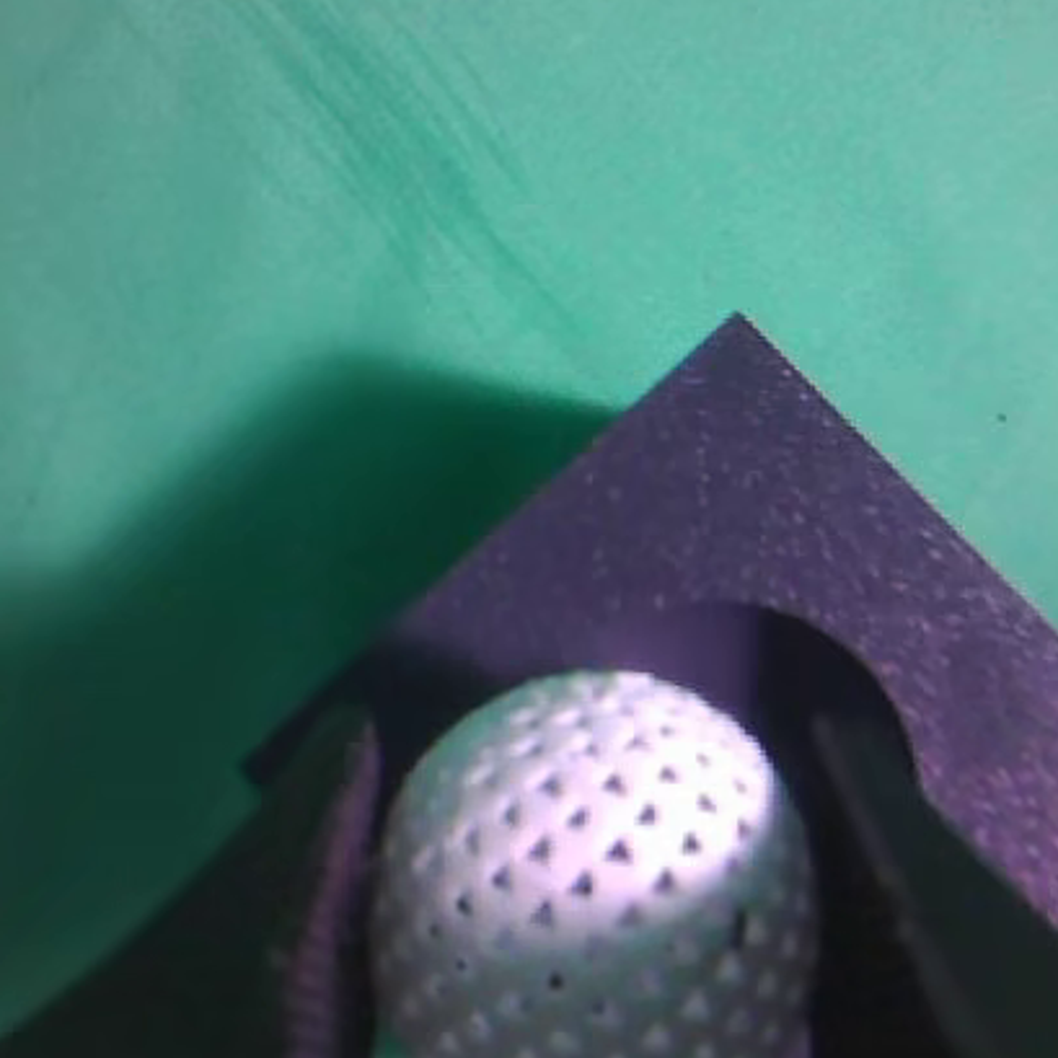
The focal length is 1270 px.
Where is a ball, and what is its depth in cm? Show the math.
Position in the image: (593, 909)
Opposite edges: (378, 892), (813, 892)
Apparent size = 813 - 378 = 435 px
Physical size ≈ 3.4 cm
Depth = focal length × physical size / apparent size = 1270 × 3.4 / 435 = 9.9 cm
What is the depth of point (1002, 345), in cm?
24.1
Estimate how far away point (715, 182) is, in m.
0.253
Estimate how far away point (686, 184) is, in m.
0.253
